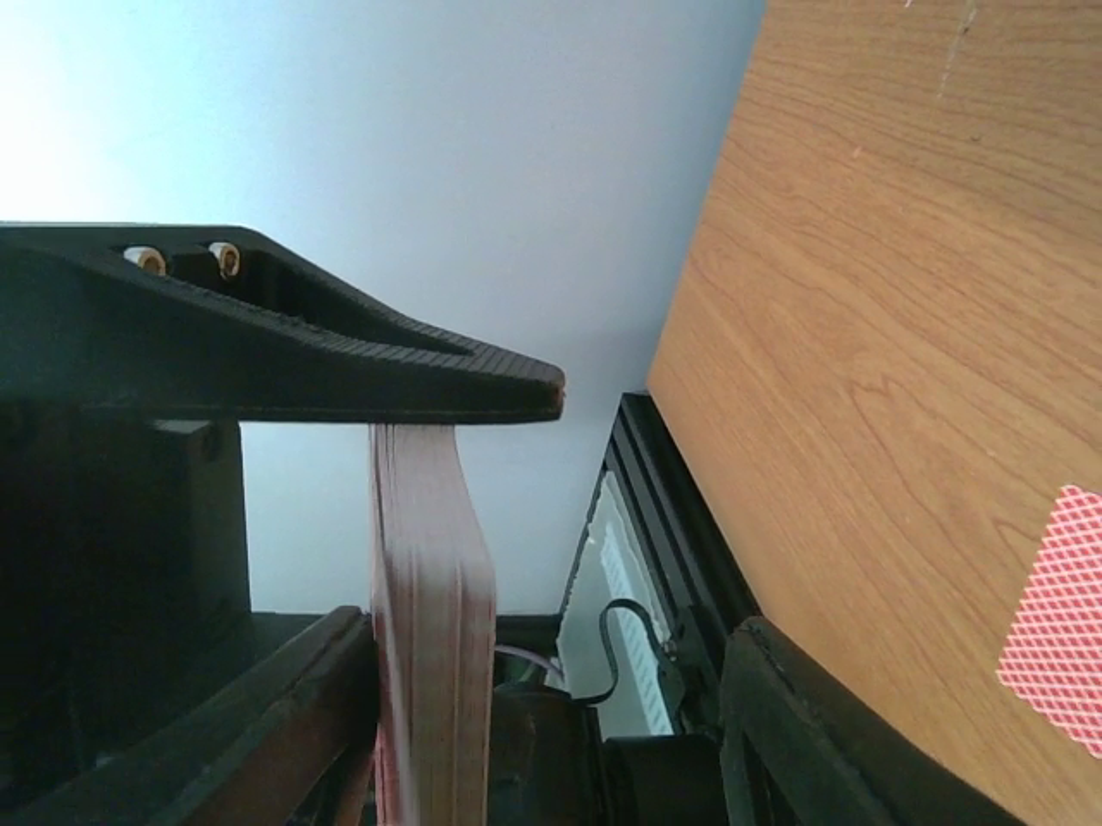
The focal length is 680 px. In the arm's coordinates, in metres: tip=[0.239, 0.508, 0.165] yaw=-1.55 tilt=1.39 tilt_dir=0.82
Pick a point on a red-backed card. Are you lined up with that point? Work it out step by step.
Red-backed card: pixel (1051, 663)
Where the gripper would land if lowered straight down: right of the picture
Offset right in the picture ≈ -0.060 m
Offset up in the picture ≈ -0.006 m
Picture right, in the arm's axes = (cos(yaw), sin(yaw)) = (cos(-1.55), sin(-1.55)) = (0.021, -1.000)
Picture up, in the arm's axes = (-sin(yaw), cos(yaw)) = (1.000, 0.021)
Move = offset right × picture right + offset up × picture up = -0.060 × (0.021, -1.000) + (-0.006) × (1.000, 0.021) = (-0.007, 0.060) m
New position = tip + move = (0.239, 0.508) + (-0.007, 0.060) = (0.232, 0.568) m
Length of the move = √((-0.007)² + 0.060²) = 0.060 m
Lined up (within 0.02 m)? 0.060 ≥ 0.02, so no
